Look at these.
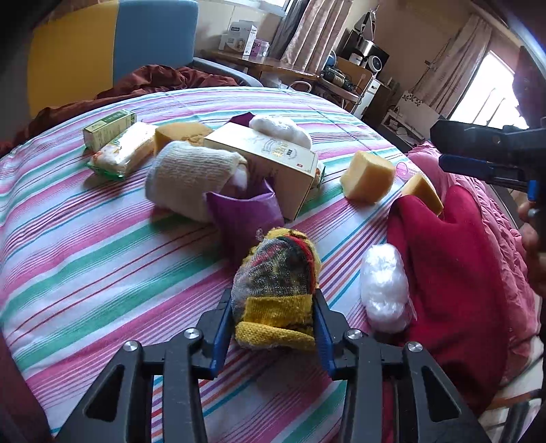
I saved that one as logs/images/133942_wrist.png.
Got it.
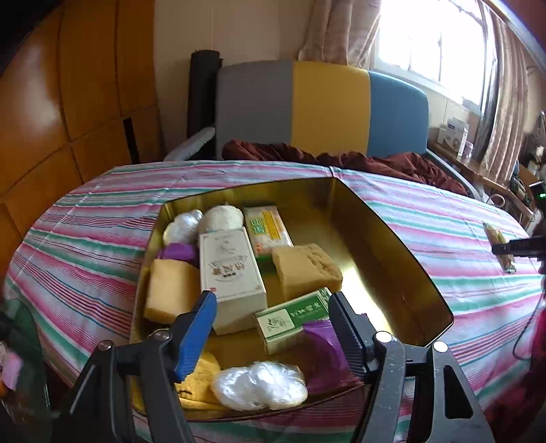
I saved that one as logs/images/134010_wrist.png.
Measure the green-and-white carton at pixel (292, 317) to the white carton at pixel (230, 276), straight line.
6.1 cm
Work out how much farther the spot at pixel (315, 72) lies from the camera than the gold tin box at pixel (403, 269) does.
53.8 cm
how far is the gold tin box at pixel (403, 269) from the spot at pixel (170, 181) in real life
48.1 cm
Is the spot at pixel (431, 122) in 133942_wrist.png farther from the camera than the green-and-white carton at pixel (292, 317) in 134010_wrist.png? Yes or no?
Yes
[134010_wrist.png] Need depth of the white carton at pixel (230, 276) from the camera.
17.0 cm
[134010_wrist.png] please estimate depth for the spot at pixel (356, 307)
20.5 cm
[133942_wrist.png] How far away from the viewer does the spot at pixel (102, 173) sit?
15.3 cm
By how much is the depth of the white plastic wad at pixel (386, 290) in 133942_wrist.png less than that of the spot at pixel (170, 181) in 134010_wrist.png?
30.4 cm
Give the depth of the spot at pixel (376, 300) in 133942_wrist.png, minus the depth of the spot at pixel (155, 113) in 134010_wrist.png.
-90.0 cm
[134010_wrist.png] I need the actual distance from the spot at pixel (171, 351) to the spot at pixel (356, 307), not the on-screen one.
19.3 cm
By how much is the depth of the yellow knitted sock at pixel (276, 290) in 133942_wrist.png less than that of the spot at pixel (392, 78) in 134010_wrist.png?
60.2 cm
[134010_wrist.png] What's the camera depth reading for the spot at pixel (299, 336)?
15.4 cm
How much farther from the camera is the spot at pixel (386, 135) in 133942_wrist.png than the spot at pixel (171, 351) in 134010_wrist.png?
187.7 cm
